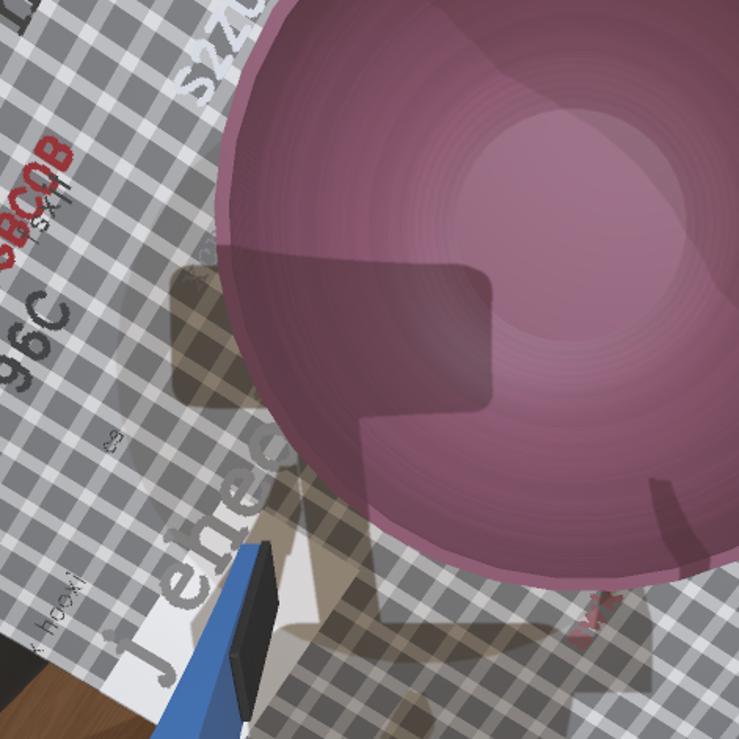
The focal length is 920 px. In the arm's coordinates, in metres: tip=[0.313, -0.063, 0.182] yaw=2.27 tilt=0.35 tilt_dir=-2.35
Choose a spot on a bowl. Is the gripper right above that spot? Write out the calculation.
Bowl: pixel (592, 264)
Going straight down, the gripper lands at: (516, 434)
Gap right in the picture ≈ 0.020 m
Gap up in the picture ≈ 0.044 m
Picture right, in the arm's axes = (cos(yaw), sin(yaw)) = (cos(2.27), sin(2.27)) = (-0.644, 0.765)
Picture up, in the arm's axes = (-sin(yaw), cos(yaw)) = (-0.765, -0.644)
Move = gap right × picture right + gap up × picture up = 0.020 × (-0.644, 0.765) + 0.044 × (-0.765, -0.644) = (-0.047, -0.013) m
New position = tip + move = (0.313, -0.063) + (-0.047, -0.013) = (0.266, -0.076) m
Length of the move = √((-0.047)² + (-0.013)²) = 0.049 m
Lined up (within 0.02 m)? 0.049 ≥ 0.02, so no
